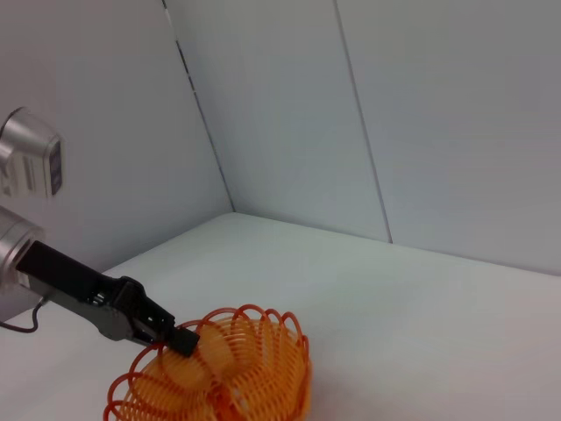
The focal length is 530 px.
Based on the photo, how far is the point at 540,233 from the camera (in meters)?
0.44

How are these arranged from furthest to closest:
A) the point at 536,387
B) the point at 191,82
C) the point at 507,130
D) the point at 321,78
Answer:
the point at 191,82
the point at 321,78
the point at 507,130
the point at 536,387

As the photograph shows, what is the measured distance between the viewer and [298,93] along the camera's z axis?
0.62m

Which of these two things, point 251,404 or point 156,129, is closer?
point 251,404

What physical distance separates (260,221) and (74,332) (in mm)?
313

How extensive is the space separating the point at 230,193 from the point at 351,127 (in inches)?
15.30

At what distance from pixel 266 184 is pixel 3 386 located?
1.375ft

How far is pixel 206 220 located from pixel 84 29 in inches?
13.60

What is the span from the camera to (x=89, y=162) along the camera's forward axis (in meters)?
0.79

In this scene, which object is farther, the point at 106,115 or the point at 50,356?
the point at 106,115

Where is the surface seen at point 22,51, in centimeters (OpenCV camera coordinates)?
(-35.5, -21.6, 72.2)

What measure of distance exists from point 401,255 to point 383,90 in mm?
179

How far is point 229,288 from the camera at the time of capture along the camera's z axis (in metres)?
0.62

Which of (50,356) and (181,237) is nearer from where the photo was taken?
(50,356)

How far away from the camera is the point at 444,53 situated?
432 mm

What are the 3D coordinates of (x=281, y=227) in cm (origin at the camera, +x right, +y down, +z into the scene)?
(-0.6, 2.3, 77.1)

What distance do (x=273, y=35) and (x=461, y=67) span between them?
0.25m

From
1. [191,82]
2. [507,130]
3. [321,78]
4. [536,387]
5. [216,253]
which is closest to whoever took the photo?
[536,387]

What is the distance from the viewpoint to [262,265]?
0.66 meters

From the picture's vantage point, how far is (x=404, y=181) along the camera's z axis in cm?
54.0

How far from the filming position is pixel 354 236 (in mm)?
660

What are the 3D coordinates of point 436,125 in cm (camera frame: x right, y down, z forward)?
(13.3, -7.6, 47.4)

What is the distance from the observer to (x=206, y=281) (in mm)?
660
